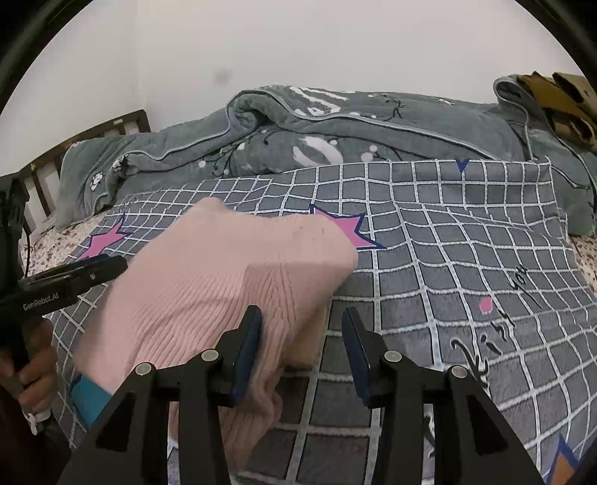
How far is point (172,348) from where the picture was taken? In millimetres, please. 101
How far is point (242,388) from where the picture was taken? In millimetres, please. 71
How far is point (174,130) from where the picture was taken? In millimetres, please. 550
